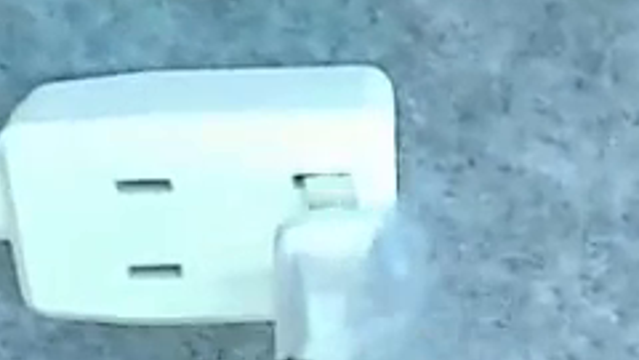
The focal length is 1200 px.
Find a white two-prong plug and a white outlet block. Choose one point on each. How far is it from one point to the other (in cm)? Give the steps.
White two-prong plug: pixel (339, 310), depth: about 13.2 cm
White outlet block: pixel (190, 190), depth: about 14.7 cm
Difference across the image: about 2.4 cm
Depth difference = 14.7 - 13.2 = 1.5 cm
Straight-line distance = sqrt(difference across the image^2 + depth difference^2) = sqrt(2.4^2 + 1.5^2) = 2.8 cm
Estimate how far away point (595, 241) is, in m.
0.169
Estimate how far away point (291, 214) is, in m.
0.149
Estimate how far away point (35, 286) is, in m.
0.155
